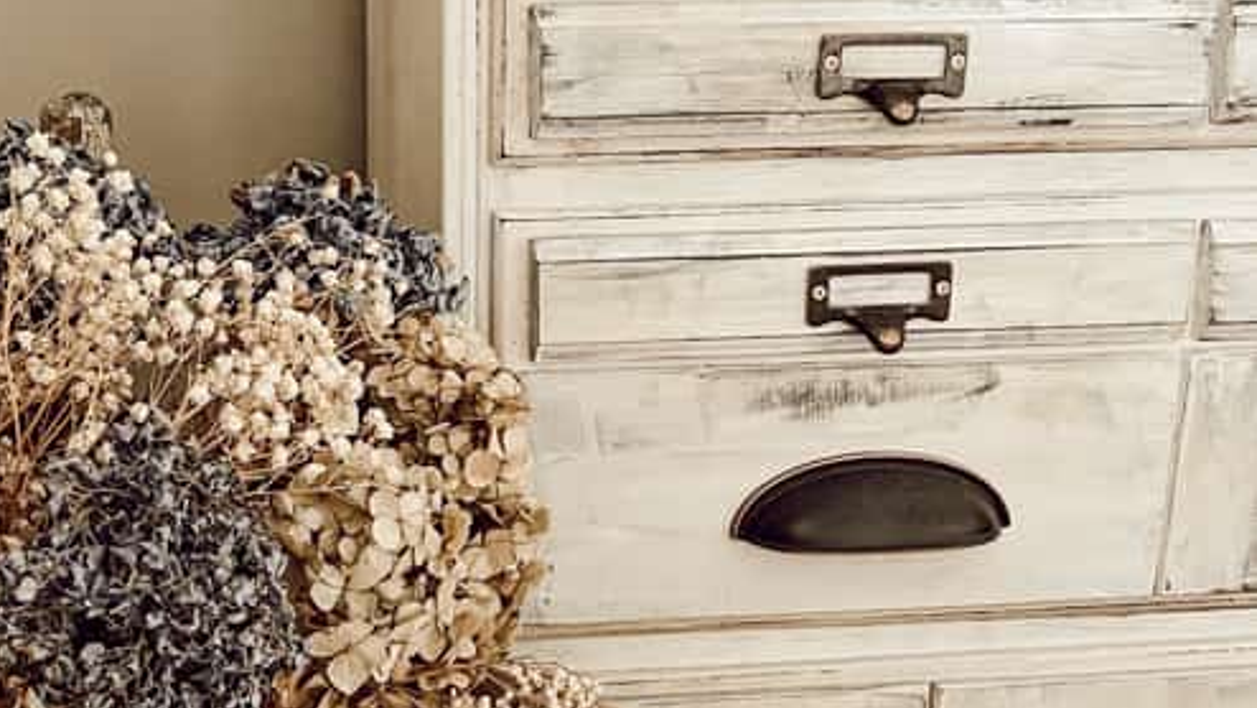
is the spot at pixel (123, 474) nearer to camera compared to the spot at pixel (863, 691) Yes.
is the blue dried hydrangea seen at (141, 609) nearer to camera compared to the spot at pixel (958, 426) Yes.
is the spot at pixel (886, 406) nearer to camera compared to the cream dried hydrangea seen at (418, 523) No.
